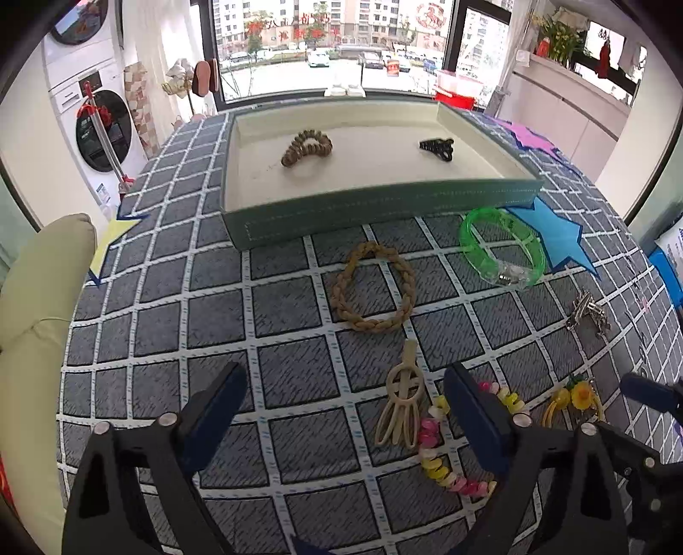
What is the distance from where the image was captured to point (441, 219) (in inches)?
7.54

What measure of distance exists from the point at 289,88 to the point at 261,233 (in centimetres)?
198.8

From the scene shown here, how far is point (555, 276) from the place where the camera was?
0.551 ft

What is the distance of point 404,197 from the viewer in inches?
6.63

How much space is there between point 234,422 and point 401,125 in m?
0.360

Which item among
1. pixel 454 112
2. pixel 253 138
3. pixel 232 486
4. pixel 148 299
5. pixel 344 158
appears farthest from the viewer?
pixel 454 112

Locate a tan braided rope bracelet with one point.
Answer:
(375, 289)

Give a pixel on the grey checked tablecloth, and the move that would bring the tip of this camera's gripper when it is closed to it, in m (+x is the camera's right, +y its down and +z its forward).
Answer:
[141, 299], offset (-0.142, -0.030, 0.014)

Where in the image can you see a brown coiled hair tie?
(305,147)

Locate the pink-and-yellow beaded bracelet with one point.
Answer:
[445, 449]

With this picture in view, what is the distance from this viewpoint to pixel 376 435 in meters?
0.110

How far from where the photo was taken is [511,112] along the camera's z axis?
1378 mm

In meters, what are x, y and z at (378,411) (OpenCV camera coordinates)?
(0.016, 0.057, 0.117)

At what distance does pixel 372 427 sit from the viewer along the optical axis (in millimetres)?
112

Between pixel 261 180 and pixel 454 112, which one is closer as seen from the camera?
pixel 261 180

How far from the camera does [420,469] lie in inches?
3.96

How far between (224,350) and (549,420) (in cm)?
19.1

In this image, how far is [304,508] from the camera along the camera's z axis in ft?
0.292

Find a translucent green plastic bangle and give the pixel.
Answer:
(504, 246)

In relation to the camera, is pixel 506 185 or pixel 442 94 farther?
pixel 442 94

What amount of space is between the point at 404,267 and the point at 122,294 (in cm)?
20.3

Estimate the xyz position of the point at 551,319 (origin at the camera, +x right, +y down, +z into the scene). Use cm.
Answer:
(14.9, 1.9, 14.6)
